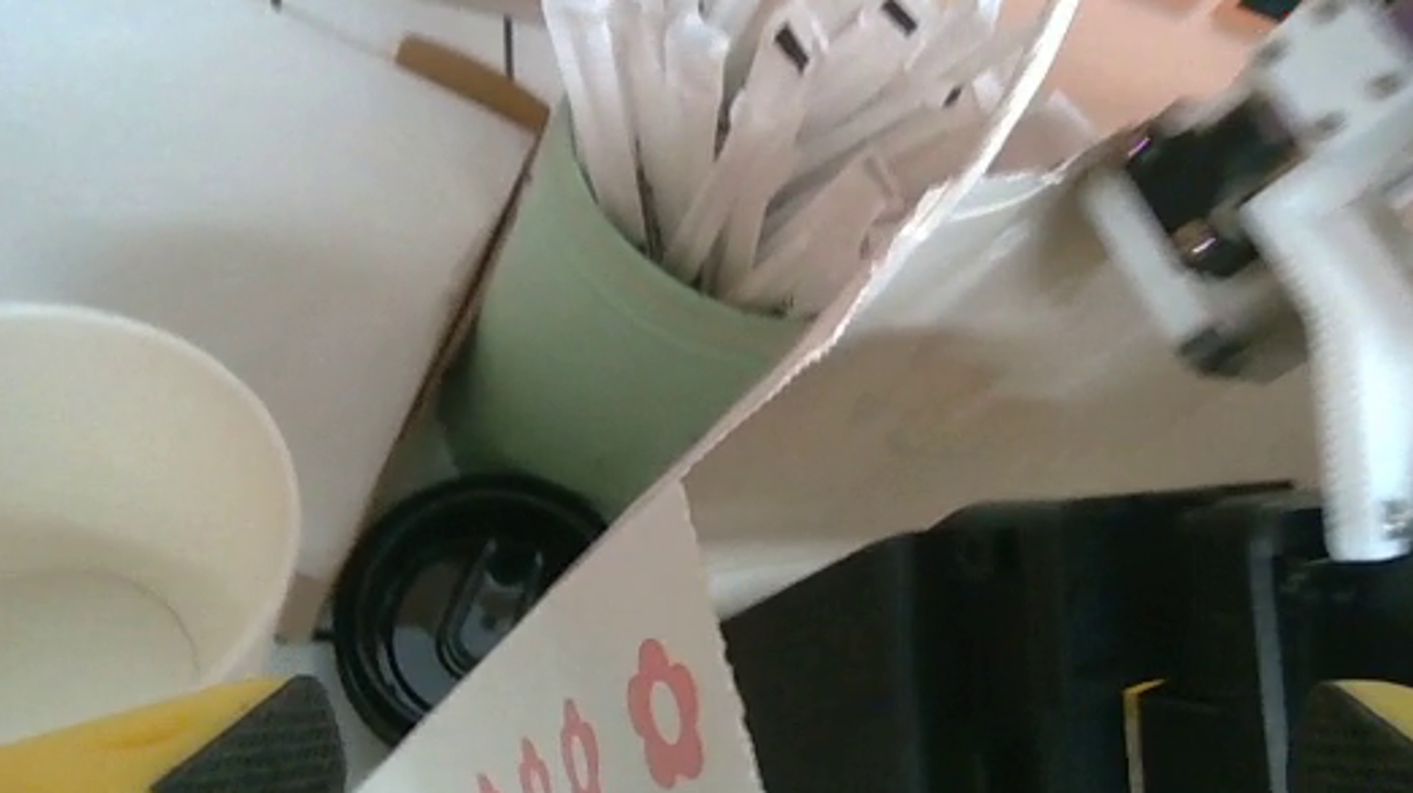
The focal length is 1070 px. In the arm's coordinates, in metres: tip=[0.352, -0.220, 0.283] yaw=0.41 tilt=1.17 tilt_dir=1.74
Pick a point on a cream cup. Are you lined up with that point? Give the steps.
Cream cup: at (77, 499)
Where the gripper would land if it went straight down: below the picture
Offset right in the picture: about -0.089 m
Offset up in the picture: about 0.084 m
Picture right, in the arm's axes = (cos(yaw), sin(yaw)) = (cos(0.41), sin(0.41)) = (0.917, 0.399)
Picture up, in the arm's axes = (-sin(yaw), cos(yaw)) = (-0.399, 0.917)
Move = offset right * picture right + offset up * picture up = -0.089 * (0.917, 0.399) + 0.084 * (-0.399, 0.917) = (-0.115, 0.042) m
New position = tip + move = (0.352, -0.220) + (-0.115, 0.042) = (0.237, -0.178) m
Length of the move = sqrt((-0.115)^2 + 0.042^2) = 0.122 m
Lined up (within 0.02 m)? 0.122 >= 0.02, so no
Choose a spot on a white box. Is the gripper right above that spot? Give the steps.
White box: at (185, 147)
Where the gripper would land if it went straight down: below the picture
Offset right in the picture: about -0.110 m
Offset up in the picture: about 0.233 m
Picture right, in the arm's axes = (cos(yaw), sin(yaw)) = (cos(0.41), sin(0.41)) = (0.917, 0.399)
Picture up, in the arm's axes = (-sin(yaw), cos(yaw)) = (-0.399, 0.917)
Move = offset right * picture right + offset up * picture up = -0.110 * (0.917, 0.399) + 0.233 * (-0.399, 0.917) = (-0.194, 0.170) m
New position = tip + move = (0.352, -0.220) + (-0.194, 0.170) = (0.158, -0.050) m
Length of the move = sqrt((-0.194)^2 + 0.170^2) = 0.258 m
Lined up (within 0.02 m)? 0.258 >= 0.02, so no
